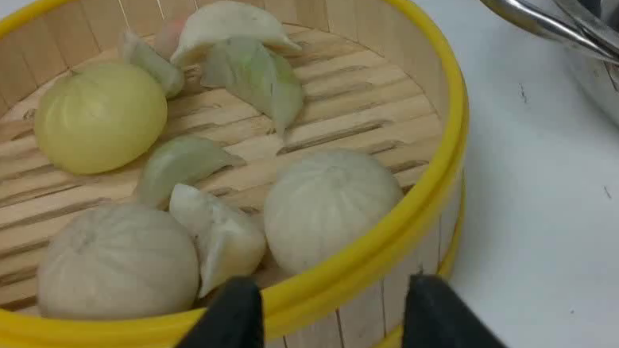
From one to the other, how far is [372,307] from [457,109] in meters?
0.081

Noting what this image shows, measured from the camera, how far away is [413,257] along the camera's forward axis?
0.792 feet

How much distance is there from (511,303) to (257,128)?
133 millimetres

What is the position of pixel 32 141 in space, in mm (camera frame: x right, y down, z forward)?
(-129, -15, 336)

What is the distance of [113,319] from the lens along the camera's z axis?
0.227 metres

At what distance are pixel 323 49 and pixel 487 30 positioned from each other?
0.101 m

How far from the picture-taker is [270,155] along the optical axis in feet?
1.031

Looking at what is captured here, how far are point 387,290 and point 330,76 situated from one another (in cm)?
14.1

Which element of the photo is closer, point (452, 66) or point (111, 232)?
point (111, 232)

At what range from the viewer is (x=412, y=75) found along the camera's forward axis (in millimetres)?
336

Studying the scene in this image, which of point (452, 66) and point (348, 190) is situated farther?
point (452, 66)

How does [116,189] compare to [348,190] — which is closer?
[348,190]

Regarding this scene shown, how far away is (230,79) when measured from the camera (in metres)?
0.336

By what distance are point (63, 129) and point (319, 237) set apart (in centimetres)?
12.0

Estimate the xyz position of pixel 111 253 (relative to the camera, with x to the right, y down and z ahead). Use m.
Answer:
(-0.063, 0.025, 0.230)

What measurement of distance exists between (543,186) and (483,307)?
7.1 cm

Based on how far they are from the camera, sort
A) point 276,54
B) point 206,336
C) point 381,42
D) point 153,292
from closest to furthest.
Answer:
point 206,336 → point 153,292 → point 276,54 → point 381,42

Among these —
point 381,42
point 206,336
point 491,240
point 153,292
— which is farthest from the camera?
point 381,42

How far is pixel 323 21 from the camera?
36.9 centimetres

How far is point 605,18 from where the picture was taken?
0.374 m

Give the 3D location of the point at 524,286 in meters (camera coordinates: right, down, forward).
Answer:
(0.084, 0.044, 0.281)

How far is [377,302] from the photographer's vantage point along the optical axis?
0.777 feet

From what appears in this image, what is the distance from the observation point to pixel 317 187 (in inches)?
9.56
